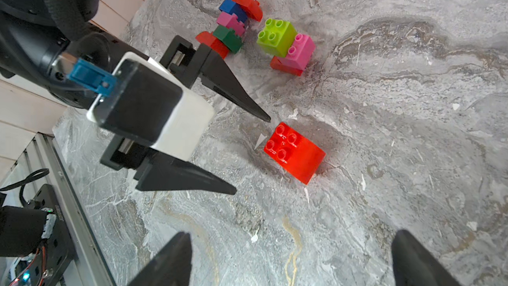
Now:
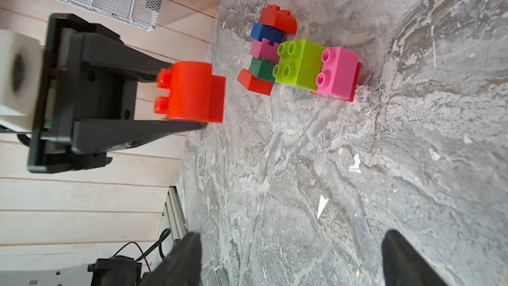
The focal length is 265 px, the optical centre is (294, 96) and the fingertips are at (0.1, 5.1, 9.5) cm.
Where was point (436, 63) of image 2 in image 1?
[357, 64]
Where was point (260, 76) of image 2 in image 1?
[224, 41]
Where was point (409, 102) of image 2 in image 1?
[338, 81]
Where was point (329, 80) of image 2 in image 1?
[297, 53]
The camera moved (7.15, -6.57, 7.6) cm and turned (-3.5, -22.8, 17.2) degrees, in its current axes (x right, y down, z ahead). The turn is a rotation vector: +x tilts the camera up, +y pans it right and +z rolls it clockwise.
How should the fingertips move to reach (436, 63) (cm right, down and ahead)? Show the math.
In image 1: (357, 64)
Lens distortion: small
With the camera's turn undone = (357, 64) rotated by (3.5, 22.8, -17.2) degrees = (468, 1)
Parallax in y = 1 - 63 = -62 px
Pixels from centre = 1 - 96 = -95 px
Depth = (focal length × move down - pixels from centre × move ahead) / parallax = (265 × (-6.57) - (-95) × 7.6) / (-62) = (-1741.05 - (-722)) / (-62) = -1019.05 / (-62) = 16.4 cm
Right of the camera ≈ 8.8 cm
Down from the camera ≈ -1.9 cm
From the fingertips = (right, down, depth) - fingertips = (8.8, -1.9, 16.4) - (0.1, 5.1, 9.5) = (8.7, -7.0, 6.9) cm
Would closing now pinch that exact spot? no
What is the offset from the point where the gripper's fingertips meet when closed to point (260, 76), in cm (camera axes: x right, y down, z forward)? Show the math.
In image 1: (224, 41)
Lens distortion: small
With the camera's turn undone = (224, 41) rotated by (3.5, 22.8, -17.2) degrees = (314, 33)
Parallax in x = 314 - 260 = 54 px
Pixels from centre = 314 - 294 = 20 px
Depth = (focal length × move right - pixels from centre × move ahead) / parallax = (265 × 7.15 - 20 × 7.6) / 54 = (1894.75 - 152) / 54 = 1742.75 / 54 = 32.3 cm
Right of the camera ≈ -4.1 cm
Down from the camera ≈ -2.2 cm
From the fingertips = (right, down, depth) - fingertips = (-4.1, -2.2, 32.3) - (0.1, 5.1, 9.5) = (-4.2, -7.3, 22.8) cm
Would closing now pinch that exact spot? no
